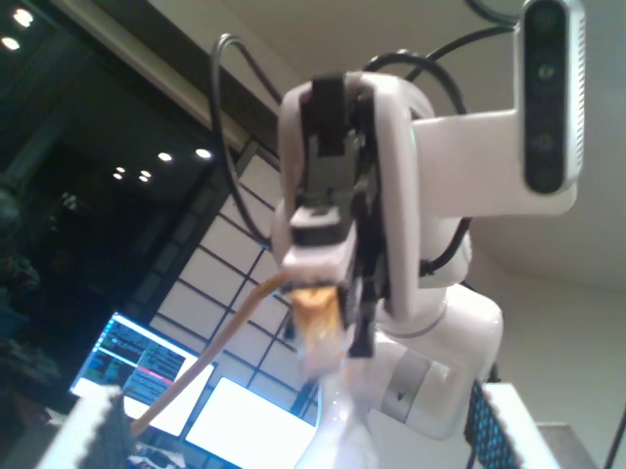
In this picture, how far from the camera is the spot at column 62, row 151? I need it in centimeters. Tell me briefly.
In this image, the depth of the spot at column 62, row 151 is roughly 389.3 cm.
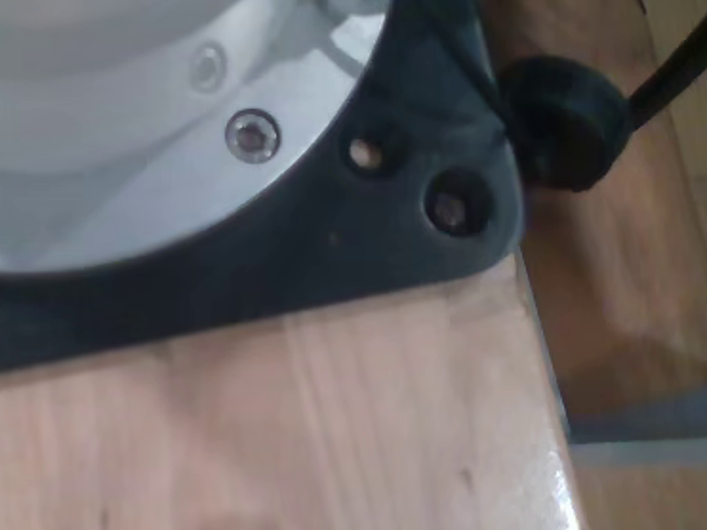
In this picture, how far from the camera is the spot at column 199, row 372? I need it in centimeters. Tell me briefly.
In this image, the depth of the spot at column 199, row 372 is roughly 18.5 cm.
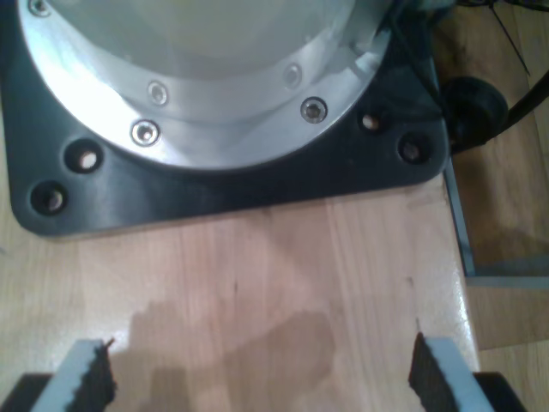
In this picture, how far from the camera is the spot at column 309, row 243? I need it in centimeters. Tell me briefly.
In this image, the depth of the spot at column 309, row 243 is roughly 17.7 cm.
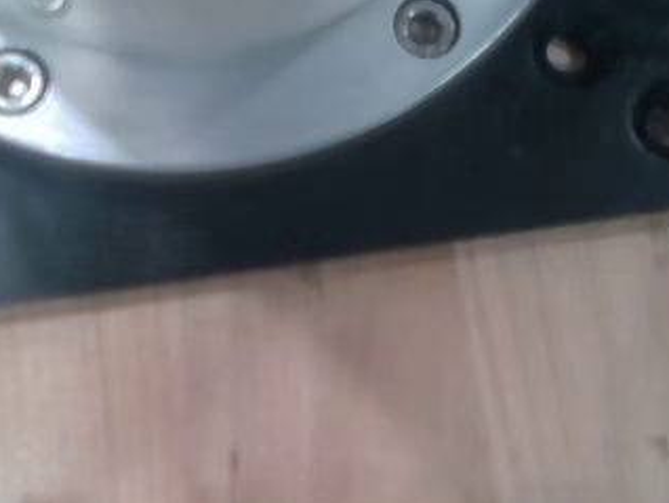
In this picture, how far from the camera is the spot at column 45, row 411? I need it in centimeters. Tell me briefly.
In this image, the depth of the spot at column 45, row 411 is roughly 17.4 cm.
